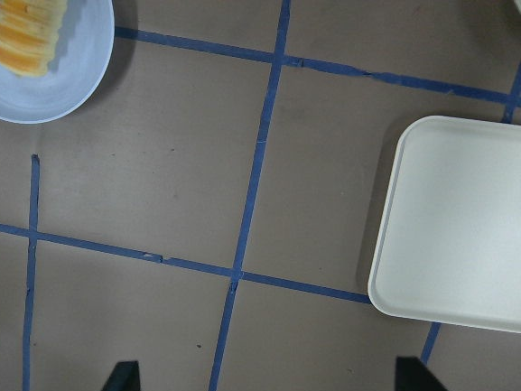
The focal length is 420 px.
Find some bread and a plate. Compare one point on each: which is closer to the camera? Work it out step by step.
Bread: pixel (24, 36), depth ≈ 39.6 cm
Plate: pixel (447, 257), depth ≈ 45.9 cm
Comparison: 39.6 < 45.9
Closer to the camera: bread
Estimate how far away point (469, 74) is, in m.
0.412
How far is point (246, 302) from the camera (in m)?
0.496
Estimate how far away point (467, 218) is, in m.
0.447
